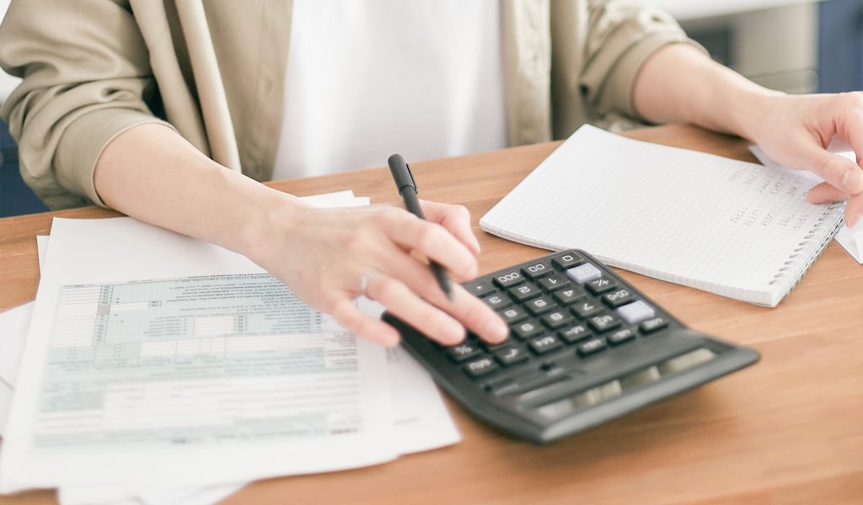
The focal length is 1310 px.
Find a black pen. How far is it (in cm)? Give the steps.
Location: (415, 209)
Edge pixels: (393, 154), (451, 300)
Size in pixels = √((451 - 393)² + (300 - 154)²) = 157 px
Actual size ≈ 9.2 cm
Depth = focal length · actual size / size in pixels = 1310 · 9.2 / 157 = 76.8 cm
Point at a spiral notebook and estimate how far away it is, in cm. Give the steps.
Location: (672, 214)
Edge pixels: (506, 195), (829, 240)
Size in pixels = √((829 - 506)² + (240 - 195)²) = 326 px
Actual size ≈ 20.3 cm
Depth = focal length · actual size / size in pixels = 1310 · 20.3 / 326 = 81.6 cm
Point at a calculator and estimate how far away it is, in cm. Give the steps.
Location: (570, 351)
Edge pixels: (410, 351), (754, 351)
Size in pixels = 754 - 410 = 344 px
Actual size ≈ 17.4 cm
Depth = focal length · actual size / size in pixels = 1310 · 17.4 / 344 = 66.3 cm
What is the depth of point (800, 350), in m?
0.695
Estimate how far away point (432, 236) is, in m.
0.690
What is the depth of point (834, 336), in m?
0.704
